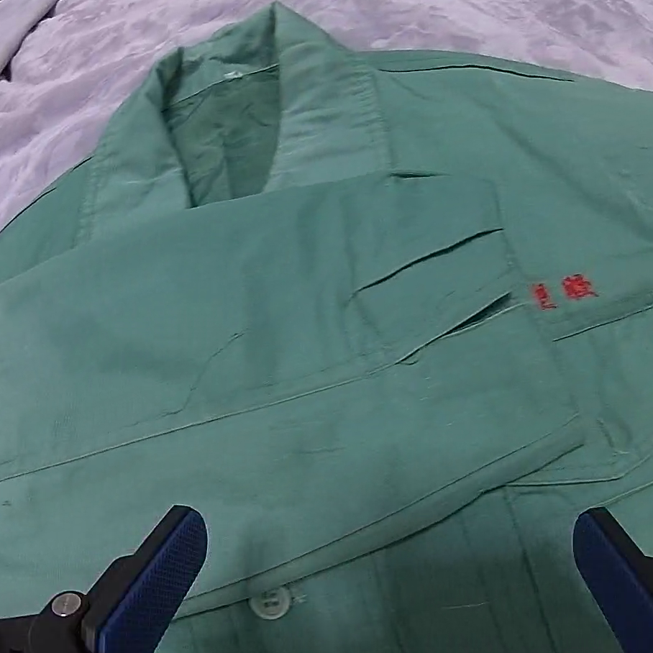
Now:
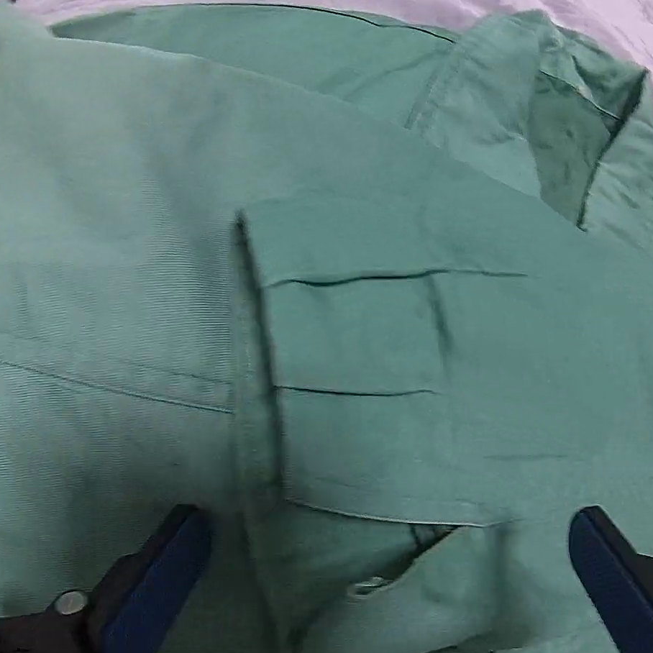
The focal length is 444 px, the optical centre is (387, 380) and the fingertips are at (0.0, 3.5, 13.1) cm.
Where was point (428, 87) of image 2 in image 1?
[81, 206]
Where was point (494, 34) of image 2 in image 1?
[117, 121]
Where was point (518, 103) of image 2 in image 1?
[153, 150]
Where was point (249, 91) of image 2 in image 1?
out of view
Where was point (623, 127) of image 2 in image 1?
[281, 67]
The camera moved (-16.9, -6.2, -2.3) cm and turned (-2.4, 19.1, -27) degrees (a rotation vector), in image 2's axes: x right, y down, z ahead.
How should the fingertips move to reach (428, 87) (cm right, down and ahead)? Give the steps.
Same point in image 1: (81, 206)
Lens distortion: too large to triangulate
Estimated depth ≈ 15.1 cm
Right of the camera ≈ 1.7 cm
Down from the camera ≈ -11.9 cm
Offset = (right, down, depth) - fingertips = (1.7, -11.9, 15.1) - (0.0, 3.5, 13.1) = (1.7, -15.4, 2.0) cm
Between the fingers? no
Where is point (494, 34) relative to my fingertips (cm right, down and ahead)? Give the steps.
Same point in image 1: (117, 121)
Lens distortion: too large to triangulate
Estimated depth ≈ 15.6 cm
Right of the camera ≈ 5.0 cm
Down from the camera ≈ -16.1 cm
Offset = (right, down, depth) - fingertips = (5.0, -16.1, 15.6) - (0.0, 3.5, 13.1) = (5.0, -19.6, 2.5) cm
Between the fingers? no
